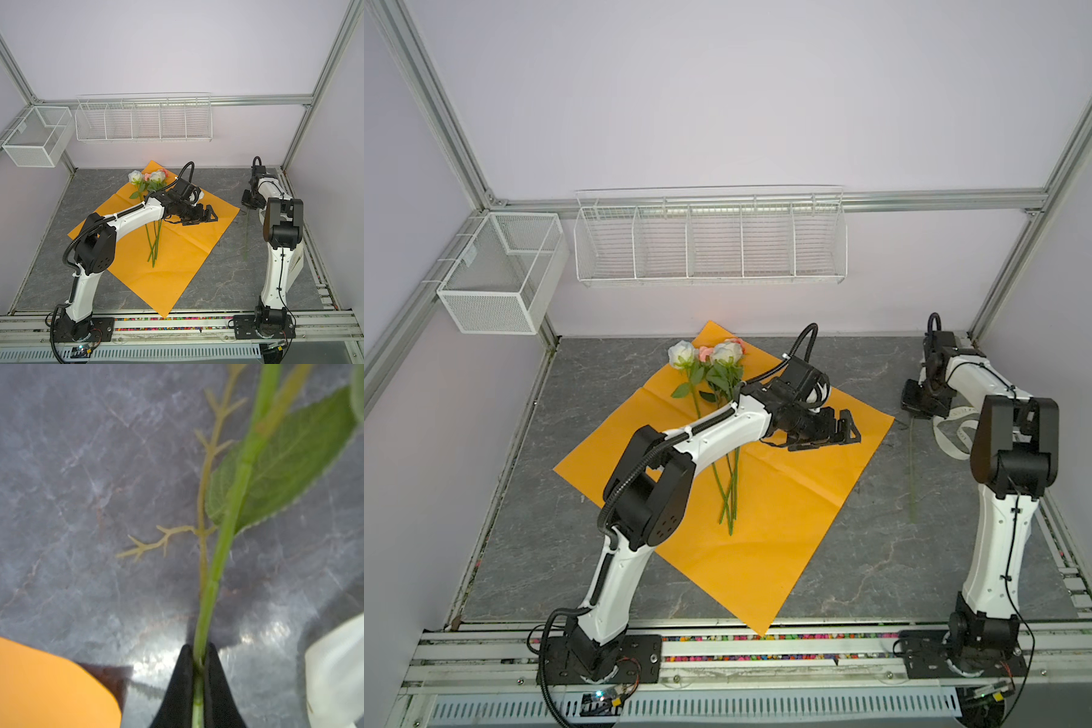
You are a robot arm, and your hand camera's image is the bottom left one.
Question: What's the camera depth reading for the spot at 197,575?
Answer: approximately 9.1 cm

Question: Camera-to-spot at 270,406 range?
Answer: approximately 6.9 cm

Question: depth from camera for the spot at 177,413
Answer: approximately 7.5 cm

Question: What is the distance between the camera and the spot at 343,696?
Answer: approximately 8.0 cm

